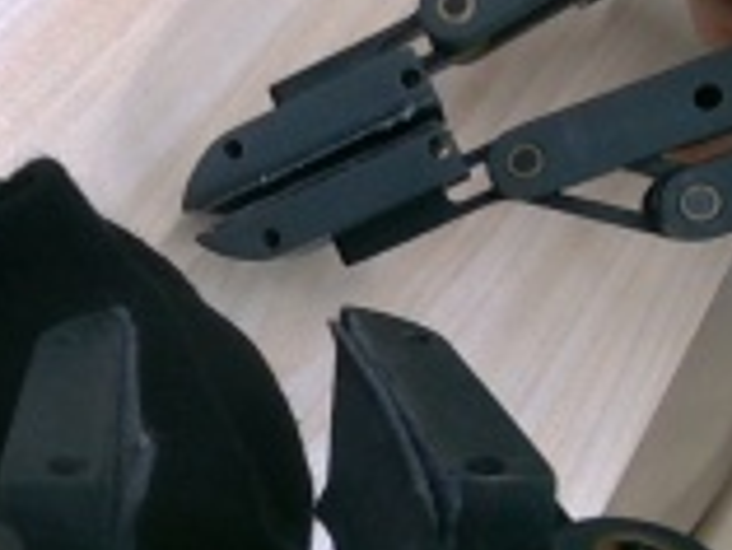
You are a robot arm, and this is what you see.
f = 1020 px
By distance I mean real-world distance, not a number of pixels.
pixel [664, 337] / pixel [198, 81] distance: 11cm
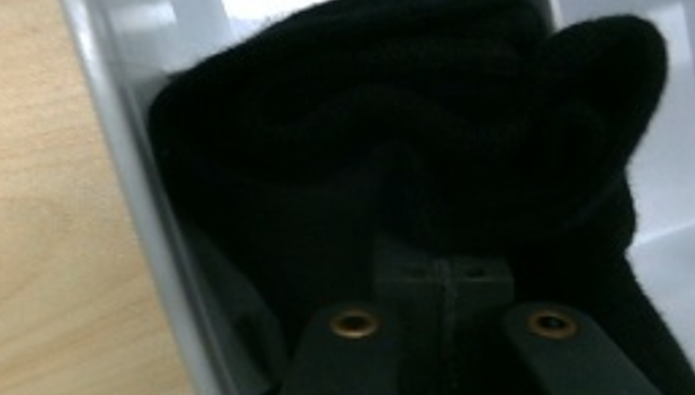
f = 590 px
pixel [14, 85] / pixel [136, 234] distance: 4cm
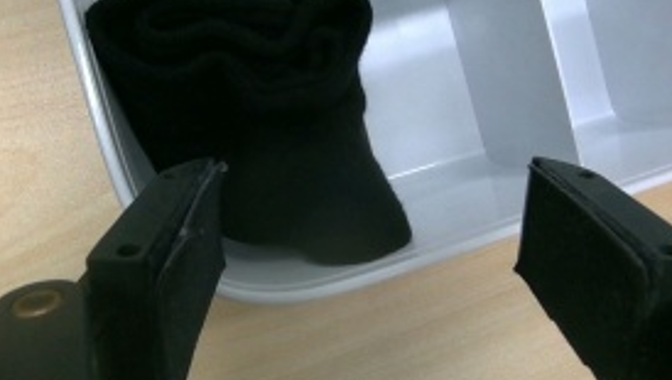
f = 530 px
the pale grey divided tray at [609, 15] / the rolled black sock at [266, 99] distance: 17cm
